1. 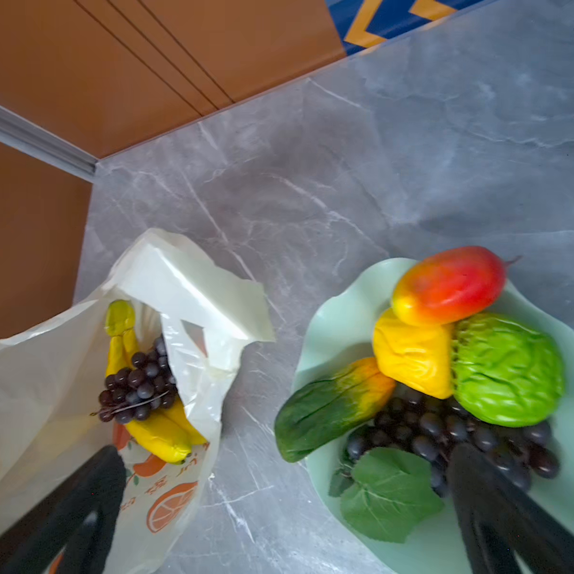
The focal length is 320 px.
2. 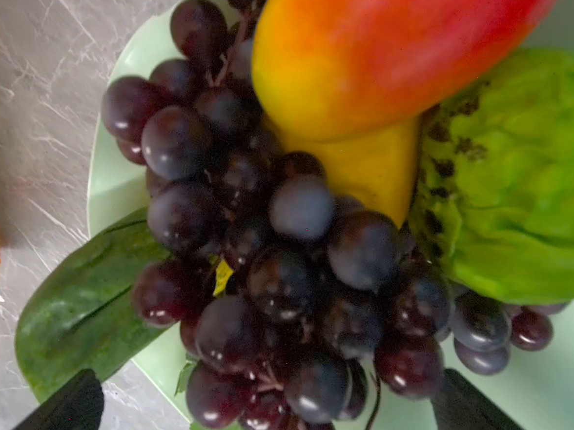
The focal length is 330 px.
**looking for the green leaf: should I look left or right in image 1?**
Right

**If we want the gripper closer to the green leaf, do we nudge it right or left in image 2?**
Left

